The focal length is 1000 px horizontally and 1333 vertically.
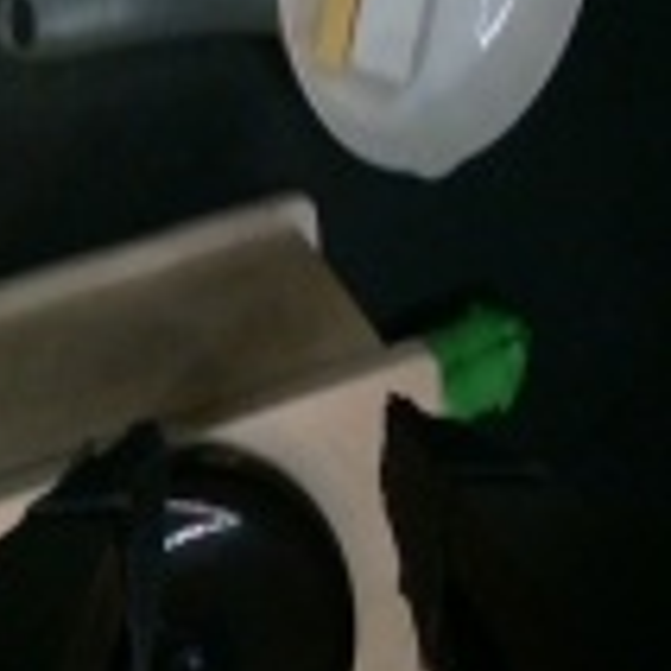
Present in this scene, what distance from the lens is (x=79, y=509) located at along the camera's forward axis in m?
0.11

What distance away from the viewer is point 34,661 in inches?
3.30

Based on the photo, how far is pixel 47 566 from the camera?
9.8 cm

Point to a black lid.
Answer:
(269, 629)

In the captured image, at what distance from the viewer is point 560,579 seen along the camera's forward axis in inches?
3.83
